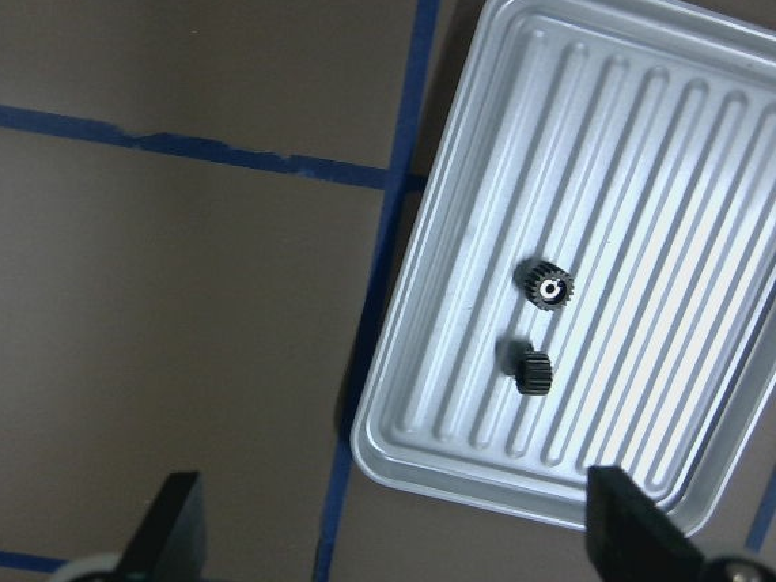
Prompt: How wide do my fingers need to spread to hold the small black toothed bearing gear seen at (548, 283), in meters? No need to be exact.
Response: 0.02 m.

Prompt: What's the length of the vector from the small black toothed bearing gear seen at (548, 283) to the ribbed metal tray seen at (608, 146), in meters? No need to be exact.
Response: 0.07 m.

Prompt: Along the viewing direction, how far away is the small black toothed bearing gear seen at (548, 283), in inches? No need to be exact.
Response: 12 in.

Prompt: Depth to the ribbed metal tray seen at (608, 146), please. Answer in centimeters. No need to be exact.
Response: 30 cm.

